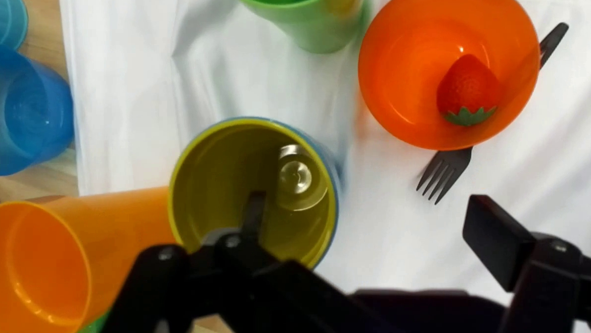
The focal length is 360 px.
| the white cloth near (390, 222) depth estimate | 31 cm |
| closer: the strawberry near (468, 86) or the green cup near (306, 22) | the green cup |
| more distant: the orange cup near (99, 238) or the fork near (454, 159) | the fork |
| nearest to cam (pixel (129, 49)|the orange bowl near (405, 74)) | the orange bowl near (405, 74) |
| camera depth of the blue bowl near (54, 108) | 34 cm |
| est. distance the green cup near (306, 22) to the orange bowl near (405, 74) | 13 cm |
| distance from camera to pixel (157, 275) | 10 cm |
